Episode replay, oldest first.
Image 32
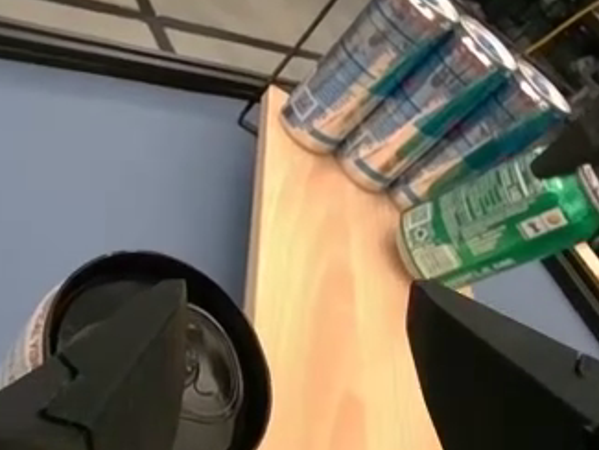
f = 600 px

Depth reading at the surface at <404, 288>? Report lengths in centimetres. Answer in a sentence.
The distance from the camera to the surface at <404, 288> is 43.9 cm.

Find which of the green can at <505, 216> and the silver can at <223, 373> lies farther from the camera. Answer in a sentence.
Of the green can at <505, 216> and the silver can at <223, 373>, the one farther from the camera is the green can.

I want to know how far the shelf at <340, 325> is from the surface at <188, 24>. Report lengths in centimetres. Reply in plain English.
Straight-line distance, the shelf at <340, 325> to the surface at <188, 24>: 189.3 cm.

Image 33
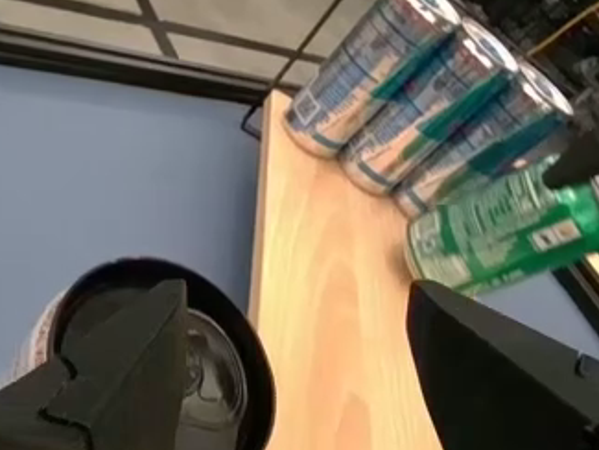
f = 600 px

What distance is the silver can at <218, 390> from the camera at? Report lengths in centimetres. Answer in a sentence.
From where the picture was taken, the silver can at <218, 390> is about 13.0 cm away.

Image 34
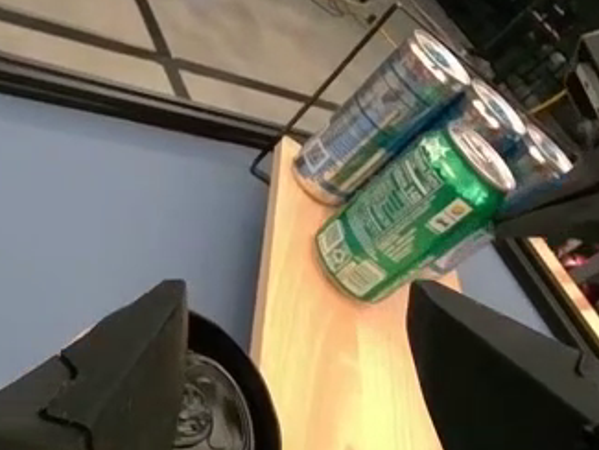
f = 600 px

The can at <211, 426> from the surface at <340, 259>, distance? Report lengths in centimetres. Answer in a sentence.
The can at <211, 426> and the surface at <340, 259> sit about 26.6 cm from each other.

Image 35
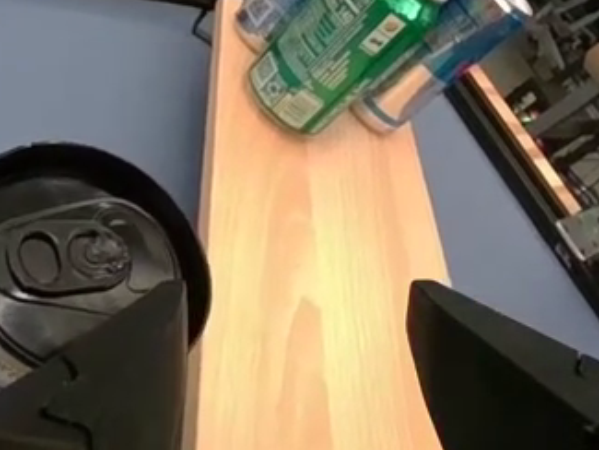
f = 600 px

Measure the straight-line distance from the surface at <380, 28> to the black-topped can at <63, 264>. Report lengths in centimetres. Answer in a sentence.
distance from the surface at <380, 28> to the black-topped can at <63, 264> is roughly 26.7 cm

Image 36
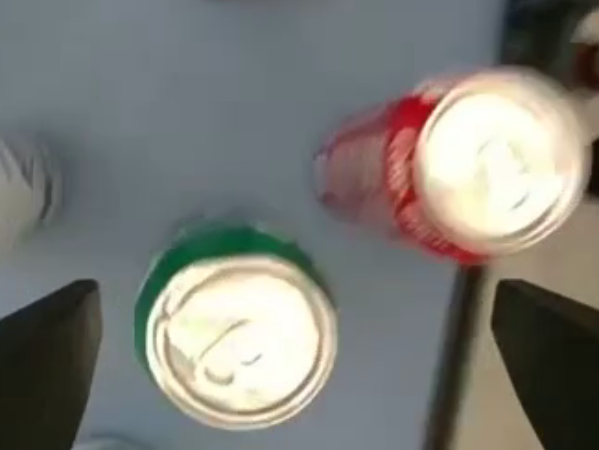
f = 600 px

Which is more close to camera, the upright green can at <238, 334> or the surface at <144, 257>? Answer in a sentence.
Comparing how far the upright green can at <238, 334> and the surface at <144, 257> are from the camera, the nearer is the upright green can at <238, 334>.

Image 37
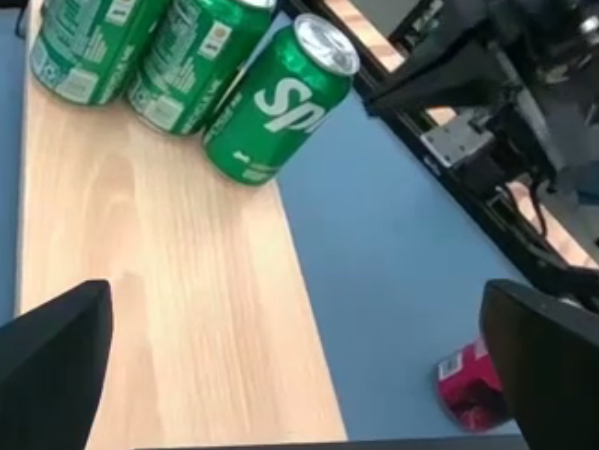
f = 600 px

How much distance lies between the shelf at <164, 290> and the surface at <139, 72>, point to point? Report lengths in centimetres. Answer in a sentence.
The Euclidean distance from the shelf at <164, 290> to the surface at <139, 72> measures 15.4 cm.

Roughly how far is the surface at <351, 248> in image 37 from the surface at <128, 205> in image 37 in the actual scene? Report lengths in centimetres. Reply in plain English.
Straight-line distance, the surface at <351, 248> in image 37 to the surface at <128, 205> in image 37: 25.3 cm.

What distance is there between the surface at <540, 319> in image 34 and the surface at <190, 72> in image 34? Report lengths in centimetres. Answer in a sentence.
The direct distance between the surface at <540, 319> in image 34 and the surface at <190, 72> in image 34 works out to 179.1 cm.

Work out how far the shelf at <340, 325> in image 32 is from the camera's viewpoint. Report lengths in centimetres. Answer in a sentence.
The depth of the shelf at <340, 325> in image 32 is 36.3 cm.

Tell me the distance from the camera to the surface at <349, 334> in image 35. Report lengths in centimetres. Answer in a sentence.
Along the camera's viewing axis, the surface at <349, 334> in image 35 is 32.3 cm out.

